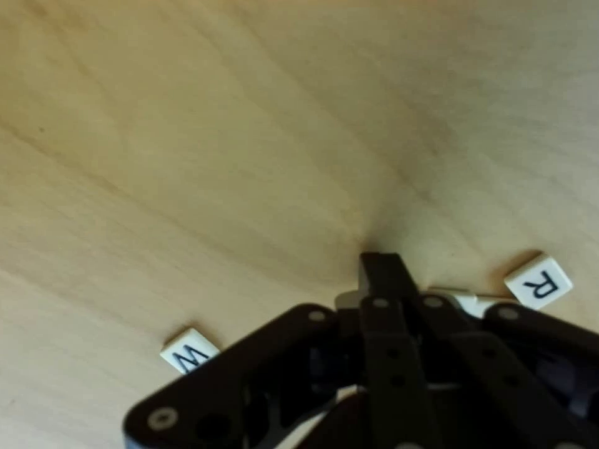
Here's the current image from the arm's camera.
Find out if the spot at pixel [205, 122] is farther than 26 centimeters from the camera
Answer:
No
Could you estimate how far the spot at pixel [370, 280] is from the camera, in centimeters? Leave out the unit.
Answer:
14.6
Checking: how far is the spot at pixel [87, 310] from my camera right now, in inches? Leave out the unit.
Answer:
7.3
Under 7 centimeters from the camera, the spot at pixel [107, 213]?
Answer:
No
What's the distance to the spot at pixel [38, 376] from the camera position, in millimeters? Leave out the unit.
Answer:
201
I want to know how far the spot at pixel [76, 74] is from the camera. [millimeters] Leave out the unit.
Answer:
144
